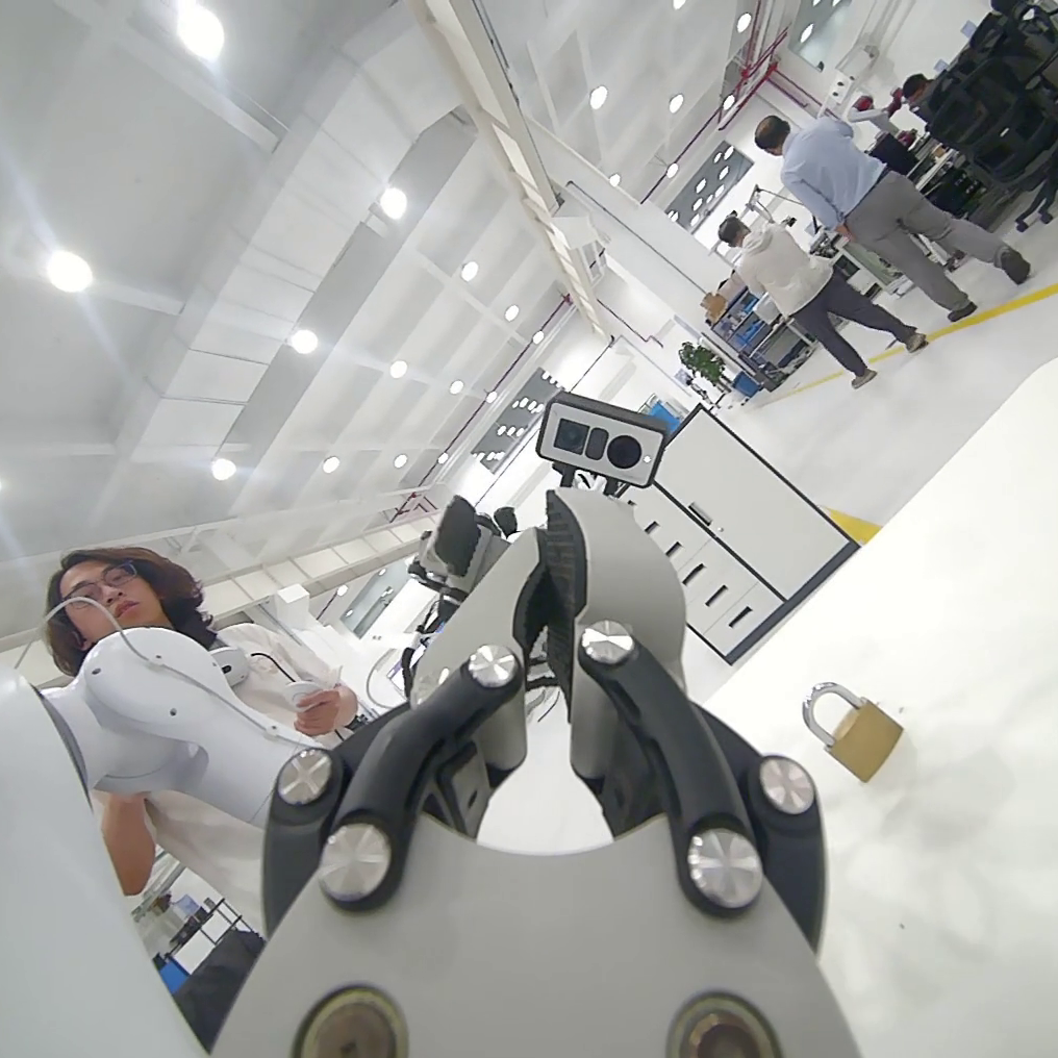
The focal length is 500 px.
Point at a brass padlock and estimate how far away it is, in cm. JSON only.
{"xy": [867, 734], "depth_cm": 31.9}
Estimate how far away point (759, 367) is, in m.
5.959
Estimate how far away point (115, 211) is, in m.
2.586
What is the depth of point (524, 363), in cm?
689.0
